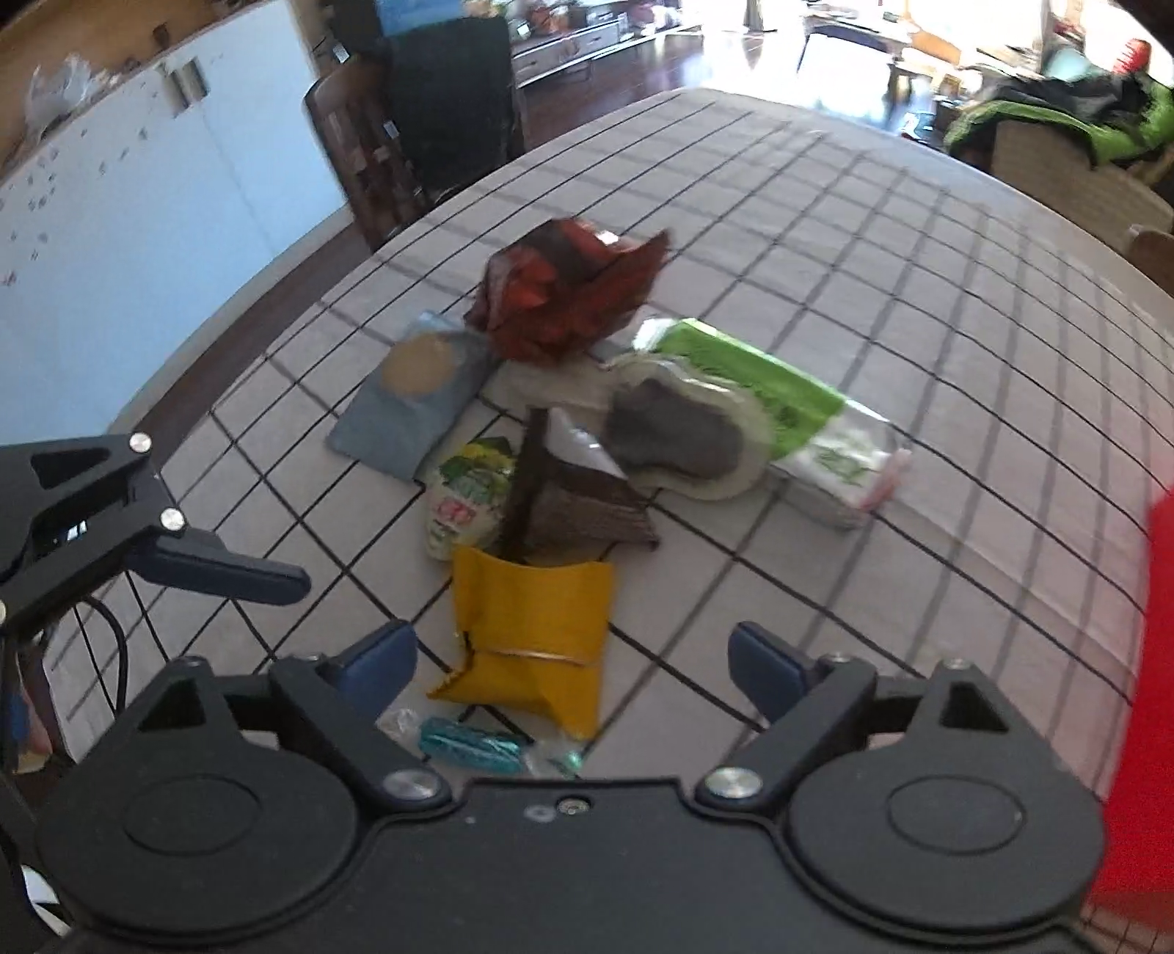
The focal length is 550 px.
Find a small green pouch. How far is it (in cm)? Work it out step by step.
Location: (469, 491)
Endpoints: (455, 549), (478, 437)
Apparent size = √((478 − 455)² + (549 − 437)²) = 114 px
Physical size ≈ 4.5 cm
Distance from the camera = focal length × physical size ÷ apparent size = 550 × 4.5 ÷ 114 = 21.7 cm
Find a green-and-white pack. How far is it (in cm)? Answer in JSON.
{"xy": [769, 397], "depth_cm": 20.2}
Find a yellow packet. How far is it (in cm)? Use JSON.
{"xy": [537, 623], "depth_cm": 16.4}
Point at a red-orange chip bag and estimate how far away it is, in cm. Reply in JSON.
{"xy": [566, 294], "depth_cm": 19.4}
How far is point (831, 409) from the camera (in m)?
0.195
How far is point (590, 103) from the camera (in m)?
2.186
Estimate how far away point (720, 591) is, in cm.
18.7
